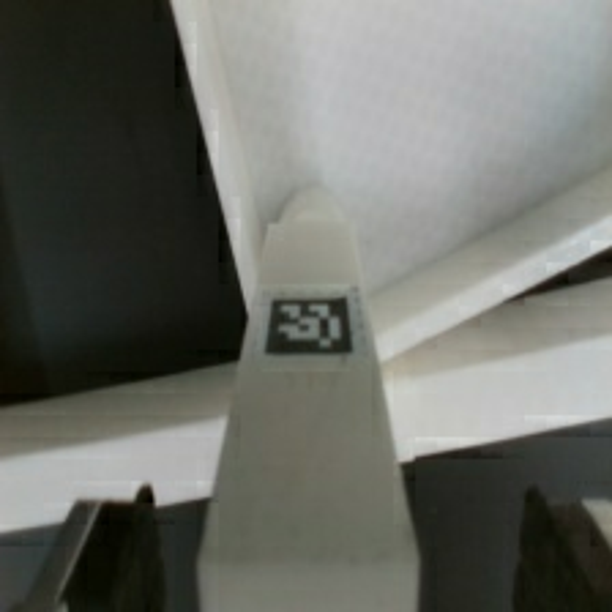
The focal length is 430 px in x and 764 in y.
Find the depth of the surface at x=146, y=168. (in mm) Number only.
185
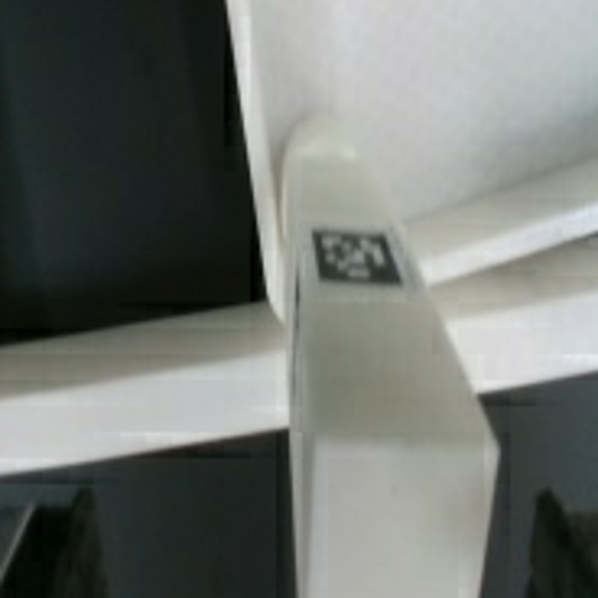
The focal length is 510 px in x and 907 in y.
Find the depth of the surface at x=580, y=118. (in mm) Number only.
220
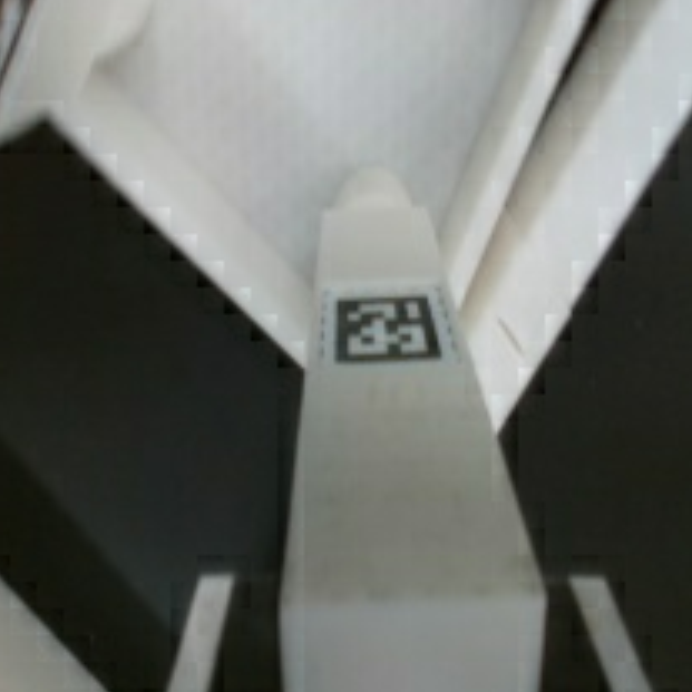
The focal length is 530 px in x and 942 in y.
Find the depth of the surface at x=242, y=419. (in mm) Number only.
208
